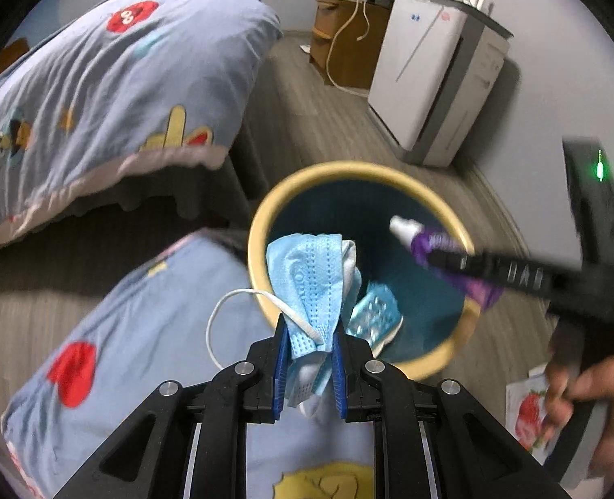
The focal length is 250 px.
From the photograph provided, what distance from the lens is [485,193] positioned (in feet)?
2.28

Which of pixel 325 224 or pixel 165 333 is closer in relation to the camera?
pixel 165 333

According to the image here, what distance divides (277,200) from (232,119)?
0.10 meters

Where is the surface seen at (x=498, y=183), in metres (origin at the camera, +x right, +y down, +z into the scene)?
(0.644, -0.232, 0.644)

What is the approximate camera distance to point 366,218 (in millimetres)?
359

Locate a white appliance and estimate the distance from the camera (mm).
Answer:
(432, 79), 513 mm

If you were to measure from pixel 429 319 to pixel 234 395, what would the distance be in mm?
310

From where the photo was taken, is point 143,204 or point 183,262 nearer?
point 183,262

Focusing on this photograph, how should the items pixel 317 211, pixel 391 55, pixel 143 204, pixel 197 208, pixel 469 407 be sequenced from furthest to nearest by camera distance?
pixel 391 55
pixel 143 204
pixel 197 208
pixel 317 211
pixel 469 407

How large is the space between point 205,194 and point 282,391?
0.38 metres

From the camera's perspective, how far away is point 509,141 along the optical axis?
548 millimetres

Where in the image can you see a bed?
[107,91]

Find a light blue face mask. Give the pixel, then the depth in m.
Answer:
(306, 270), 0.119 m

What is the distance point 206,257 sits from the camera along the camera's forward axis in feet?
0.81

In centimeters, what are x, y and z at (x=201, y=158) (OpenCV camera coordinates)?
(-9.7, -8.4, 20.4)

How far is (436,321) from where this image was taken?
0.28m

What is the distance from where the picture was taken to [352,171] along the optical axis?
30.5 centimetres

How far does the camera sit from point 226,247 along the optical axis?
271 millimetres

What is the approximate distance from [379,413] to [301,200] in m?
0.26

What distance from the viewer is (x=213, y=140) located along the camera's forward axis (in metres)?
0.20
